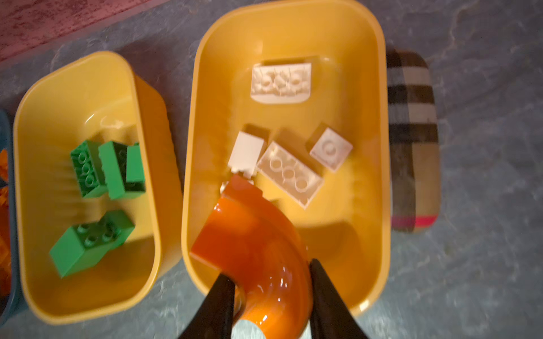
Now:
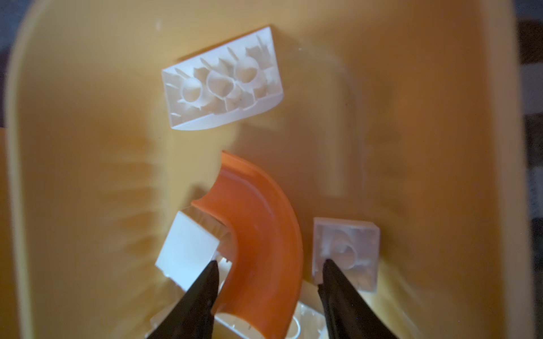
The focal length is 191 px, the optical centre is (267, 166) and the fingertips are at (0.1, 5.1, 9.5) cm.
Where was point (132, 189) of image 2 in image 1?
[221, 117]
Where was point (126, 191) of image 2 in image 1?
[220, 118]
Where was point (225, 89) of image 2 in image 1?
[281, 86]
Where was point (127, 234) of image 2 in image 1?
[217, 138]
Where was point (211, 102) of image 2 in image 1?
[273, 89]
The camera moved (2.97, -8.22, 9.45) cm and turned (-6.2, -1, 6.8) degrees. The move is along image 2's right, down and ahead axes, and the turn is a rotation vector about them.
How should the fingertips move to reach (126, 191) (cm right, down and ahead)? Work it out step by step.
Same point in image 1: (220, 118)
Lens distortion: small, but non-square pixels can throw off triangulation
Depth by eye ≈ 11.5 cm
Right of the camera = (x - centre x) × depth / focal length = (126 - 267) × 11.5 / 191 = -8.5 cm
Down from the camera = (y - centre y) × depth / focal length = (191 - 166) × 11.5 / 191 = 1.5 cm
From the fingertips = (right, down, depth) - fingertips = (-8.5, 1.5, 11.5) - (0.1, 5.1, 9.5) = (-8.6, -3.6, 2.0) cm
If I closed now, would that point be between the fingertips? no
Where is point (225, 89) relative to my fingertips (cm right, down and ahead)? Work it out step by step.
Same point in image 1: (281, 86)
Lens distortion: small
Corrected for the turn = (281, 86) rotated by (6.2, 1, -6.8) degrees = (274, 59)
Parallax in x = 274 - 225 = 49 px
Pixels from centre = 274 - 267 = 7 px
Depth = (focal length × move right - pixels from centre × move ahead) / parallax = (191 × 2.97 - 7 × 9.45) / 49 = (567.27 - 66.15) / 49 = 501.12 / 49 = 10.2 cm
Right of the camera ≈ -2.3 cm
Down from the camera ≈ -3.8 cm
From the fingertips = (right, down, depth) - fingertips = (-2.3, -3.8, 10.2) - (0.1, 5.1, 9.5) = (-2.4, -8.9, 0.7) cm
If I closed now, would that point be between the fingertips? no
